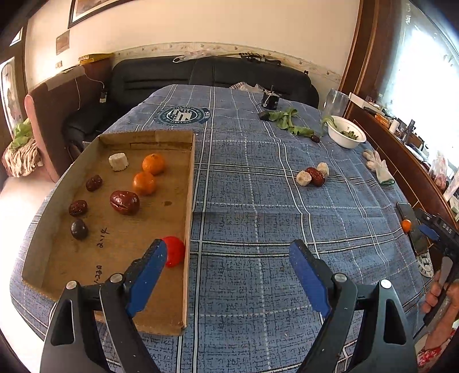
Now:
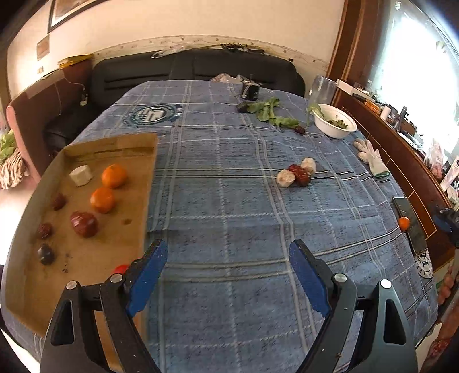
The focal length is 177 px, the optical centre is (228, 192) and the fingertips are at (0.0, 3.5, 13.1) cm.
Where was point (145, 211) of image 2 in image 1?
[189, 195]
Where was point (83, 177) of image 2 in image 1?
[121, 163]
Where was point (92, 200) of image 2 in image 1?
[135, 182]
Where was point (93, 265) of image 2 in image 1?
[133, 240]
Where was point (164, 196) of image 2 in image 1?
[200, 185]
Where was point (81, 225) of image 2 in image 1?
[124, 202]
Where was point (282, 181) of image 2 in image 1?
[301, 180]
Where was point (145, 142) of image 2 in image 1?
[181, 138]
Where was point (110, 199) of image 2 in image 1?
[153, 183]
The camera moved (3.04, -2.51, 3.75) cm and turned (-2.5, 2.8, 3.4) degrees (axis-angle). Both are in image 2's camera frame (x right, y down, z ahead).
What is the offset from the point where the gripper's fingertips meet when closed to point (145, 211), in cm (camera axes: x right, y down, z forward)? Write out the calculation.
In image 1: (189, 195)
Lens distortion: too large to triangulate
Depth by eye: about 16.5 cm
Right of the camera: about -8.4 cm
Down from the camera: about 1.9 cm
From the fingertips = (right, down, depth) - fingertips = (-8.4, 1.9, 16.5) - (0.0, 3.5, 13.1) = (-8.4, -1.6, 3.4) cm
Is that point where the fingertips would close? no
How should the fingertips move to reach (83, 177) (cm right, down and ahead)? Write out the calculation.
In image 1: (121, 163)
Lens distortion: too large to triangulate
Depth by eye: about 20.3 cm
Right of the camera: about -22.1 cm
Down from the camera: about -2.4 cm
From the fingertips = (right, down, depth) - fingertips = (-22.1, -2.4, 20.3) - (0.0, 3.5, 13.1) = (-22.1, -5.9, 7.2) cm
Is that point where the fingertips would close? no
